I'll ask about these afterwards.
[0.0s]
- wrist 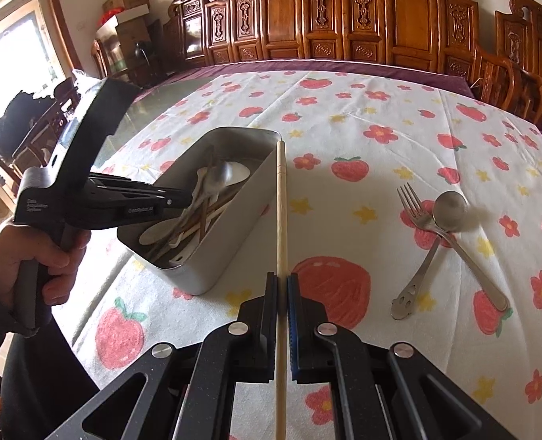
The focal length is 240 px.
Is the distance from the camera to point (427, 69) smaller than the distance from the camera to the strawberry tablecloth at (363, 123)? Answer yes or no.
No
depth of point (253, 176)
~23.9 cm
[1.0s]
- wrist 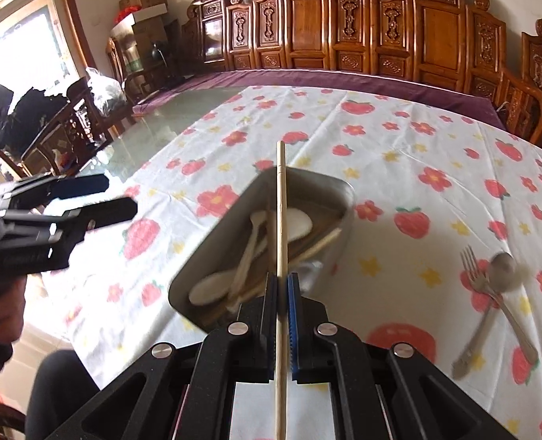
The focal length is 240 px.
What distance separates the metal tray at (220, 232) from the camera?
~26.3 cm
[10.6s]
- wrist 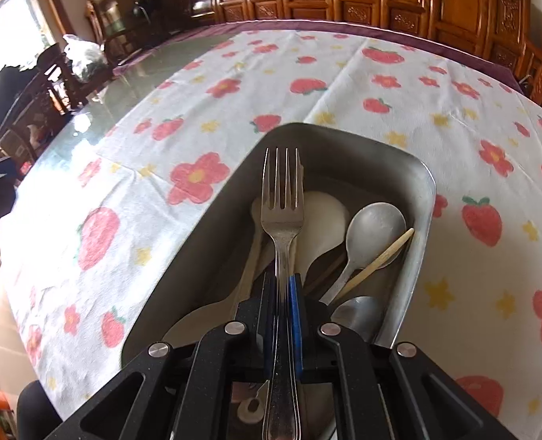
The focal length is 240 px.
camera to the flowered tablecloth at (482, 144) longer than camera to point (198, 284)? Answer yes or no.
Yes
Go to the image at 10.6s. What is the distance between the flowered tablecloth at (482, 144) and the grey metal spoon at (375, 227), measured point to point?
~21.4 cm
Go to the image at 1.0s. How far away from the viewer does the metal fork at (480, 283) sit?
~19.5 cm
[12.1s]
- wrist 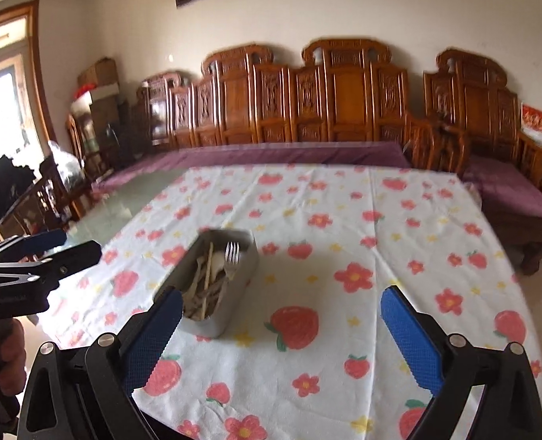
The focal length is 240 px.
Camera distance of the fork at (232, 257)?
~45.4 cm
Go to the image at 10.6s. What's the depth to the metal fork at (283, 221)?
~14.8 cm
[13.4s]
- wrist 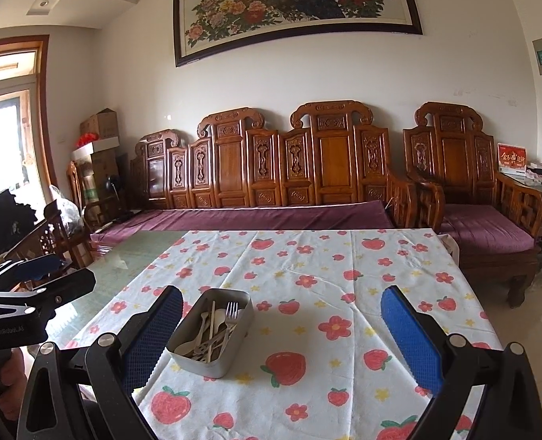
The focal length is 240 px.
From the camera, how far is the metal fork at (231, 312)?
~51.0 cm
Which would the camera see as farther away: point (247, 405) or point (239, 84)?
Point (239, 84)
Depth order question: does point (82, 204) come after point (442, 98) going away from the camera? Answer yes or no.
Yes
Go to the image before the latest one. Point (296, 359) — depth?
~29.6 cm
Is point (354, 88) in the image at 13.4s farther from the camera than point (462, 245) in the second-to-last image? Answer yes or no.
Yes
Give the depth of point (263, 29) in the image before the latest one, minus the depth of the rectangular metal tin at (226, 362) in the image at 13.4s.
81.2 cm
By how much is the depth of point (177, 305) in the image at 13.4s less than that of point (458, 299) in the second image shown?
8.4 cm
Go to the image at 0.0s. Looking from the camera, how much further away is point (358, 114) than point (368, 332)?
~21.7 cm
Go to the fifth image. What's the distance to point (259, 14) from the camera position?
~125.7 cm
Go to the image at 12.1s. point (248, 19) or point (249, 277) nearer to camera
Point (249, 277)
